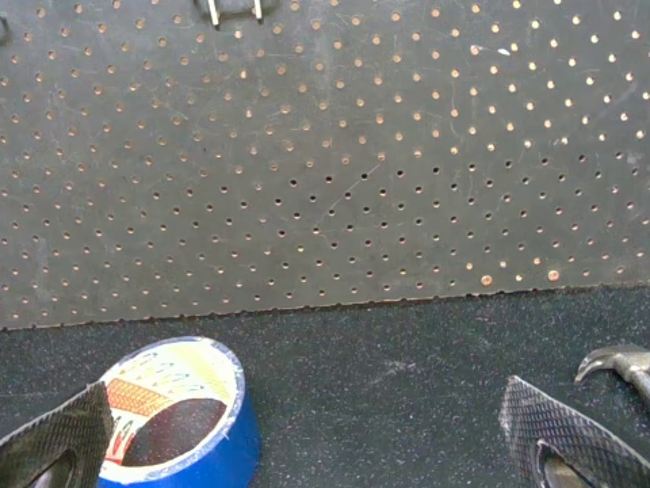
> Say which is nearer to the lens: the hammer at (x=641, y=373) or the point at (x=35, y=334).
hammer at (x=641, y=373)
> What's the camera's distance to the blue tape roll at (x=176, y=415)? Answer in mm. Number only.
275
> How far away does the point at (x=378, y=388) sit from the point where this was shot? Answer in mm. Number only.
285
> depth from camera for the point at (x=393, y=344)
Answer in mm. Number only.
318
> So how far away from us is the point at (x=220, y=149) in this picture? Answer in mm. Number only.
313
